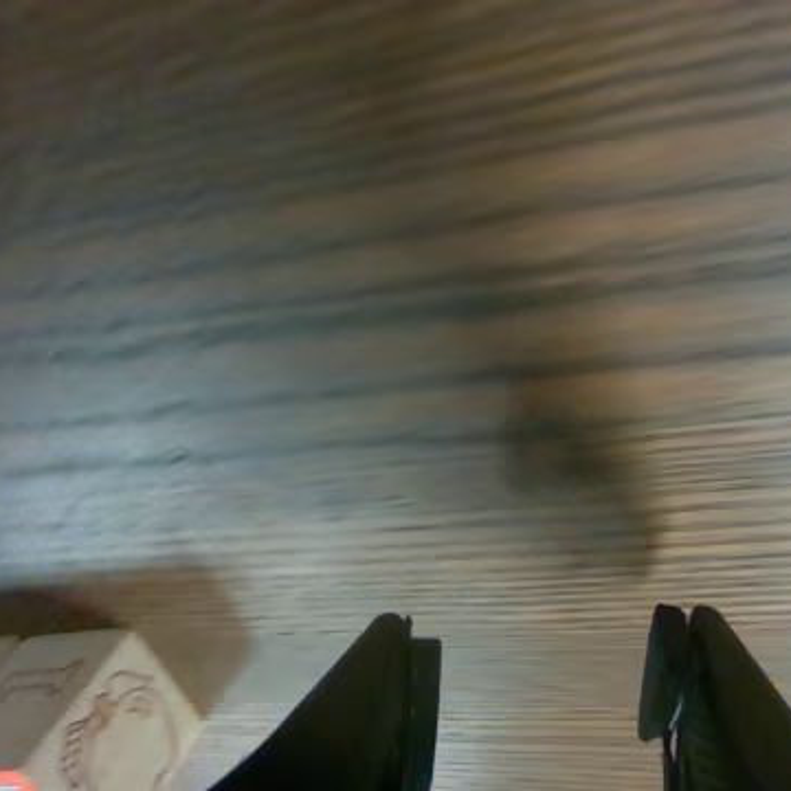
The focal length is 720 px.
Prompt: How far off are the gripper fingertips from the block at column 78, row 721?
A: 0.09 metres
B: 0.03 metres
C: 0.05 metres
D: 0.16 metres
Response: A: 0.09 metres

